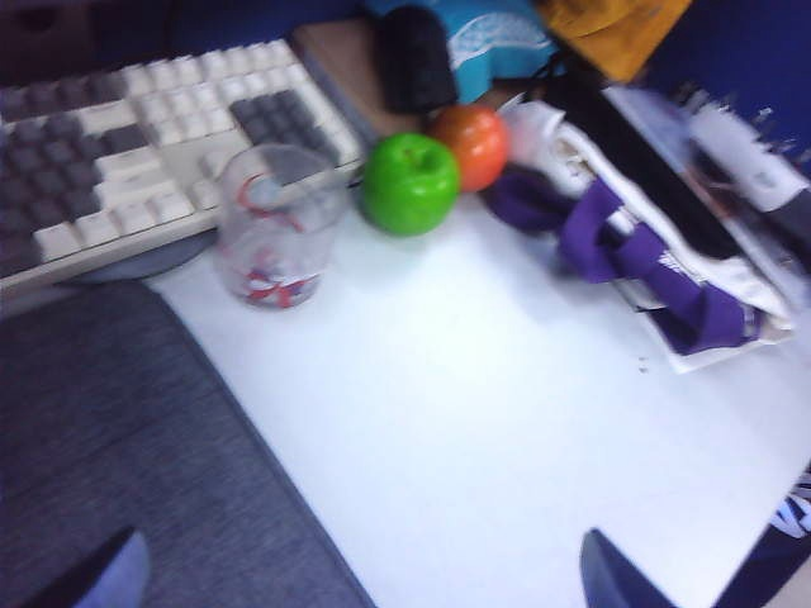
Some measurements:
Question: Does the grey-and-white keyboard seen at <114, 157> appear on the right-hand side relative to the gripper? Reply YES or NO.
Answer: NO

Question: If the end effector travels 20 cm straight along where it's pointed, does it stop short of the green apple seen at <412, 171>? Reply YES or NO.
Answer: YES

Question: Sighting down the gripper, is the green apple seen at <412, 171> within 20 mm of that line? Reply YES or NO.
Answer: NO

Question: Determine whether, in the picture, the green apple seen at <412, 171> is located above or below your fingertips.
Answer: above

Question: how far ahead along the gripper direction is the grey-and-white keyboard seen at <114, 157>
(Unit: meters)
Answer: 0.31 m

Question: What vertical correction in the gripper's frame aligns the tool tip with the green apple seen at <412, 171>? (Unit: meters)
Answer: 0.04 m down

